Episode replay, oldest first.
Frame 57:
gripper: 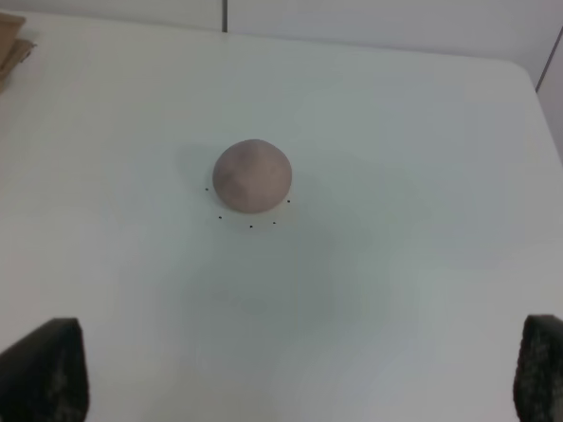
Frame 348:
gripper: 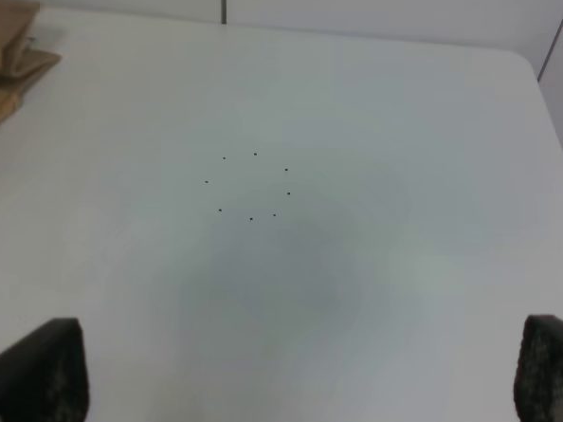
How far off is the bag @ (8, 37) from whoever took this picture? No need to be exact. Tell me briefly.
I'd say 622 mm.
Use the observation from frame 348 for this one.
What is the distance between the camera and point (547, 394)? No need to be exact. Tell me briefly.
The depth is 106 mm.
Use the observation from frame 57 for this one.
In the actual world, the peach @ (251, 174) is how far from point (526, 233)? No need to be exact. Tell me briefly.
It comes to 250 mm.
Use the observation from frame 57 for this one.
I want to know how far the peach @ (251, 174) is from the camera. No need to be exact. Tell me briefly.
The camera is 483 mm from the peach @ (251, 174).
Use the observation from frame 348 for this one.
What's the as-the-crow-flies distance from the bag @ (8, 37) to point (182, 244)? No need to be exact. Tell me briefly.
It's about 330 mm.
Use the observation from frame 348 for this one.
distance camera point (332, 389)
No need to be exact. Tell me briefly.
Its depth is about 401 mm.
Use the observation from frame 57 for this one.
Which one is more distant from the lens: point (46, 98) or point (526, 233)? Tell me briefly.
Point (46, 98) is deeper.
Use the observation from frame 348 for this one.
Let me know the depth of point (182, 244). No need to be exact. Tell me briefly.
480 mm or so.
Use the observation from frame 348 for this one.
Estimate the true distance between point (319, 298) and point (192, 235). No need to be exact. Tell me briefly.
I'd say 121 mm.
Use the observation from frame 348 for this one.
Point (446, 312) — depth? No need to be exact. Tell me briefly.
It's 448 mm away.
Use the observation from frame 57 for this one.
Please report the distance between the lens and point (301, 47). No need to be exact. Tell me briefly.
707 mm from the camera.
